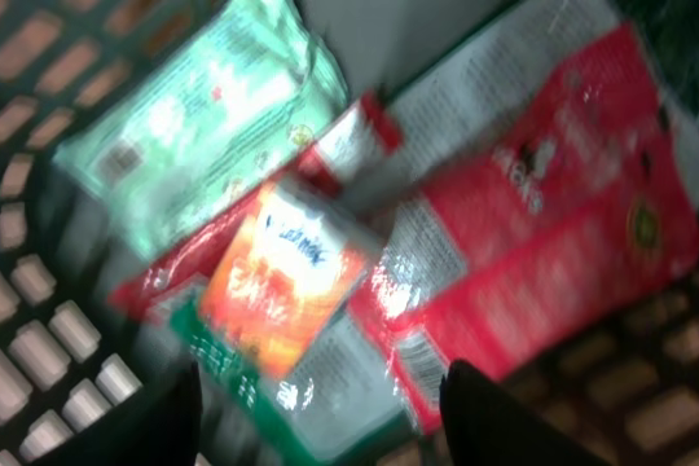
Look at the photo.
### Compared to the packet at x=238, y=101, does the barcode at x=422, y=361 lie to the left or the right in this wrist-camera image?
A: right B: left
A: right

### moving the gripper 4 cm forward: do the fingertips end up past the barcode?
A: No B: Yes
A: No

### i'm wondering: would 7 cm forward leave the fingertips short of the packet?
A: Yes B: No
A: Yes

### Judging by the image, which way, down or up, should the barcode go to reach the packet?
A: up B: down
A: up

